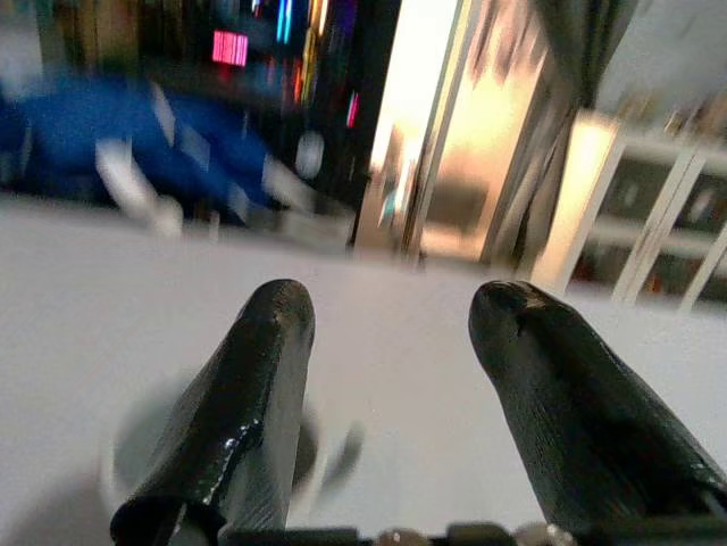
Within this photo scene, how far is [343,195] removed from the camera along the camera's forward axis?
0.92 m

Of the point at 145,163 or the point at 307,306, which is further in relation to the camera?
the point at 145,163

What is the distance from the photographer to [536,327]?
78 mm

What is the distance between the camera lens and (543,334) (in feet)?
0.25

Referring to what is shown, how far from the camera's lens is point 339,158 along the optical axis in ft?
2.95

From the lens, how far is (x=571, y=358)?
0.226ft

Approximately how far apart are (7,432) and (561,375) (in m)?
0.29

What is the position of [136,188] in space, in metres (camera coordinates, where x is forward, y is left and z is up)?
(0.600, 0.299, 0.105)

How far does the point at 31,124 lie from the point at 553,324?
674 mm

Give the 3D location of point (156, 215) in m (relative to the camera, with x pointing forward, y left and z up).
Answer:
(0.547, 0.249, 0.063)

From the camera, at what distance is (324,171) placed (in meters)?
0.86

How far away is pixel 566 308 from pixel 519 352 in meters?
0.01

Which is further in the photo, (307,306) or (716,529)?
(307,306)

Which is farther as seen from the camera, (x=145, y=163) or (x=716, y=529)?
(x=145, y=163)

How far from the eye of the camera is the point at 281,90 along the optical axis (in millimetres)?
822

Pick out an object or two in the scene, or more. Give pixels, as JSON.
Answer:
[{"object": "lit doorway", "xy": [436, 124]}]

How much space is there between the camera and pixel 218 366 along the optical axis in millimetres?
65

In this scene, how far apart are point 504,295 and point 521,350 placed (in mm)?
16
